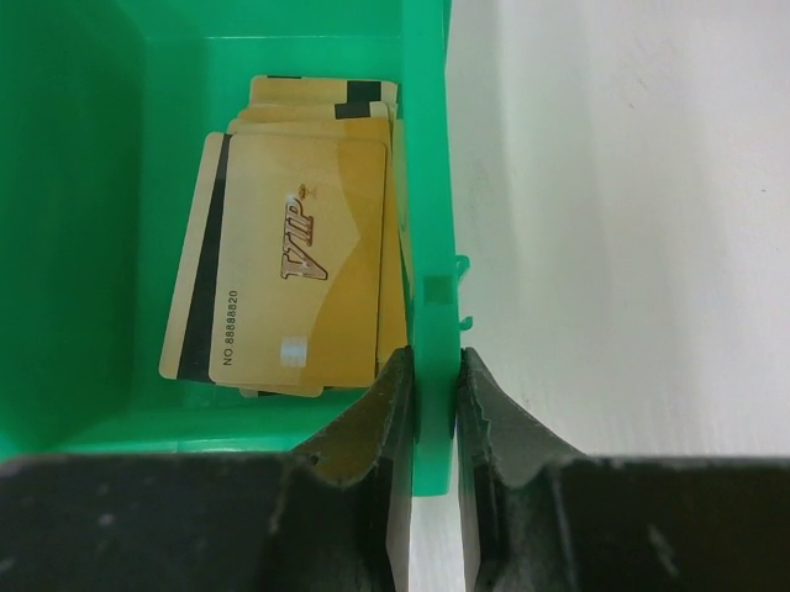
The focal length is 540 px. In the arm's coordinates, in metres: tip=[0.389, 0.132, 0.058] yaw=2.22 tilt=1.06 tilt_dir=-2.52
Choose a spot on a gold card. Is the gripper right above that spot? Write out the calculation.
Gold card: pixel (296, 274)
Spot straight below the gripper: (436, 357)
Gap right in the image ≈ -0.044 m
Gap up in the image ≈ 0.027 m
Image right, in the arm's axes = (cos(yaw), sin(yaw)) = (cos(2.22), sin(2.22)) = (-0.605, 0.797)
Image up, in the arm's axes = (-sin(yaw), cos(yaw)) = (-0.797, -0.605)
Move = gap right * image right + gap up * image up = -0.044 * (-0.605, 0.797) + 0.027 * (-0.797, -0.605) = (0.005, -0.051) m
Target = tip + move = (0.389, 0.132) + (0.005, -0.051) = (0.394, 0.081) m
Length of the move = sqrt(0.005^2 + (-0.051)^2) = 0.051 m
Lined up (within 0.02 m)? 0.051 >= 0.02, so no
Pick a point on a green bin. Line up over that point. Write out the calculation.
Green bin: pixel (83, 91)
Spot straight below the gripper: (436, 357)
Gap right in the image ≈ -0.109 m
Gap up in the image ≈ 0.081 m
Image right, in the arm's axes = (cos(yaw), sin(yaw)) = (cos(2.22), sin(2.22)) = (-0.605, 0.797)
Image up, in the arm's axes = (-sin(yaw), cos(yaw)) = (-0.797, -0.605)
Move = gap right * image right + gap up * image up = -0.109 * (-0.605, 0.797) + 0.081 * (-0.797, -0.605) = (0.001, -0.136) m
Target = tip + move = (0.389, 0.132) + (0.001, -0.136) = (0.390, -0.004) m
Length of the move = sqrt(0.001^2 + (-0.136)^2) = 0.136 m
Lined up before moving (within 0.02 m)? 0.136 >= 0.02, so no
